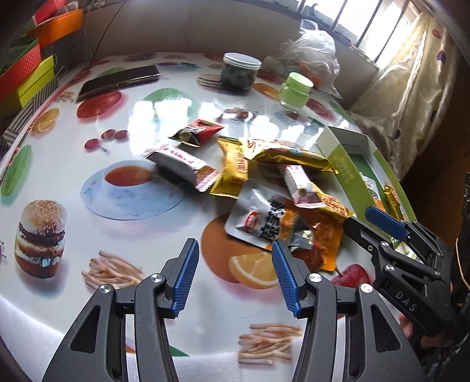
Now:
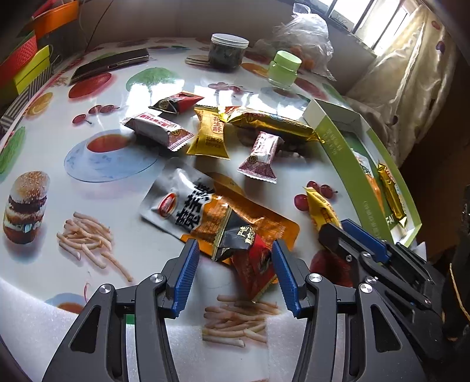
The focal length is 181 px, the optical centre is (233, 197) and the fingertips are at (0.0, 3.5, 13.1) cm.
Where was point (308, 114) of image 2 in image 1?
[321, 142]
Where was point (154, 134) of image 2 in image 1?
[180, 170]
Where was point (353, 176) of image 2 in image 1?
[363, 202]
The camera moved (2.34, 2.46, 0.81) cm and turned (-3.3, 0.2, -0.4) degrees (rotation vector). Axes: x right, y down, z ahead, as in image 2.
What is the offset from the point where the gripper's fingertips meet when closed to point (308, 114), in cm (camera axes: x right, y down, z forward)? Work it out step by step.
In image 1: (321, 142)
Lens distortion: too large to triangulate
Depth ≈ 23.1 cm
Right of the camera ≈ 11.1 cm
Down from the camera ≈ -12.3 cm
From the fingertips = (right, down, depth) − fingertips = (11.1, -12.3, 23.1) − (0.0, 3.5, 13.1) = (11.1, -15.8, 10.0) cm
Between the fingers? no
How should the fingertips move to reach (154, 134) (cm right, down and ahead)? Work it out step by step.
In image 1: (180, 170)
Lens distortion: too large to triangulate
Depth ≈ 14.8 cm
Right of the camera ≈ -7.3 cm
Down from the camera ≈ -5.8 cm
From the fingertips = (right, down, depth) − fingertips = (-7.3, -5.8, 14.8) − (0.0, 3.5, 13.1) = (-7.3, -9.3, 1.7) cm
Between the fingers? no
